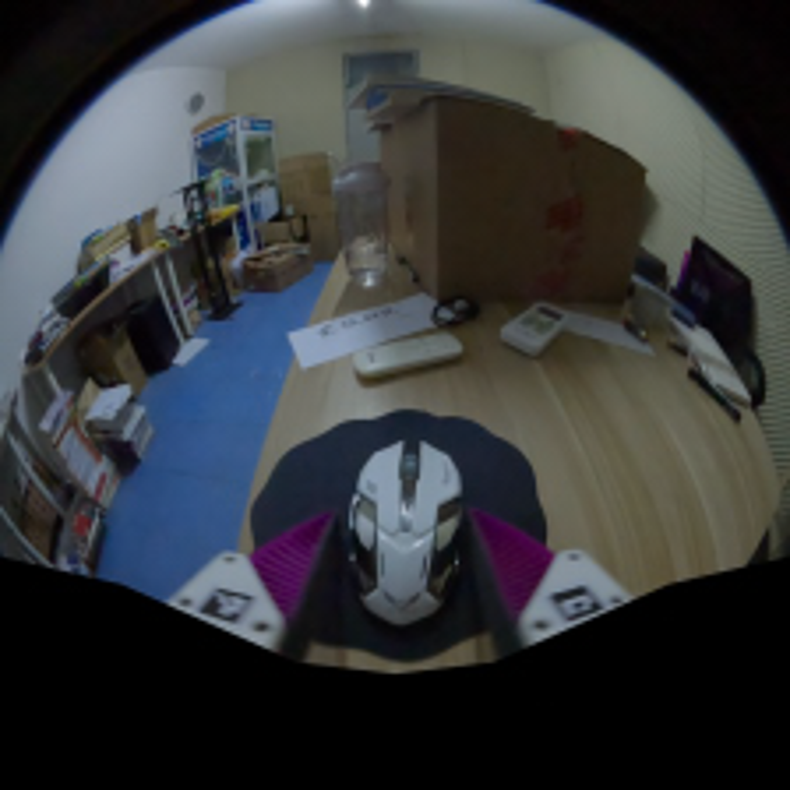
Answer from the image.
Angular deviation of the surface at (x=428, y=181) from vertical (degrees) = 1 deg
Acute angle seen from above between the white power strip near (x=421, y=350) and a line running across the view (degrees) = 18 deg
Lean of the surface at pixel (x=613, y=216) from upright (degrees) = 0 deg
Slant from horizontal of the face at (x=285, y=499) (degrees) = 1 deg
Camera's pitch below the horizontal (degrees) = 43 deg
